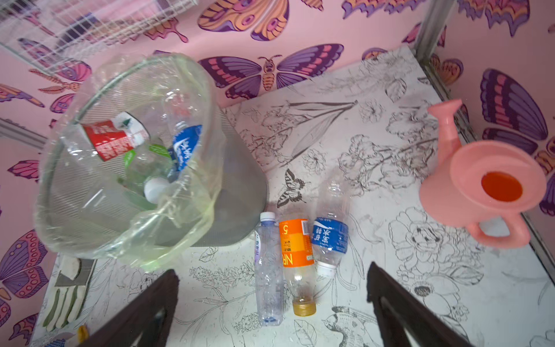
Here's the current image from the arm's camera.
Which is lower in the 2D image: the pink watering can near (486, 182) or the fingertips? the fingertips
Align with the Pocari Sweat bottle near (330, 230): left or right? right
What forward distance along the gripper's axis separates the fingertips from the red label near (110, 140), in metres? 0.189 m
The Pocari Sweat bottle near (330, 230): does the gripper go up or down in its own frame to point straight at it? down
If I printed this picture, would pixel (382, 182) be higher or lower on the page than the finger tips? higher
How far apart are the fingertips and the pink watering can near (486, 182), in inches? 13.2 in
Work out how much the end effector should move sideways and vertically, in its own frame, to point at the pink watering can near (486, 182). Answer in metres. right: 0.286 m, down: 0.043 m
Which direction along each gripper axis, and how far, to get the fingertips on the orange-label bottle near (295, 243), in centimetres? right: 4.0 cm, down: 18.1 cm, forward: 19.9 cm
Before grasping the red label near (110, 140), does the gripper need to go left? yep
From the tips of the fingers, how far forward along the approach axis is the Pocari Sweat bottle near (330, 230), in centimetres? 19.9 cm
